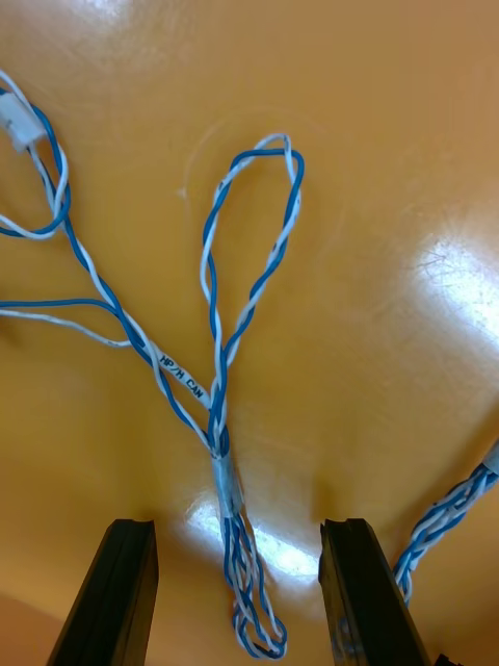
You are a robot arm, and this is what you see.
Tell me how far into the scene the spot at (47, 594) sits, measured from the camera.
Approximately 11.8 centimeters.
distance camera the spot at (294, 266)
Approximately 8.5 centimeters.
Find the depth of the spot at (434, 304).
Approximately 8.8 centimeters.
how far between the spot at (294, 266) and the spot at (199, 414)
Approximately 4.1 centimeters.
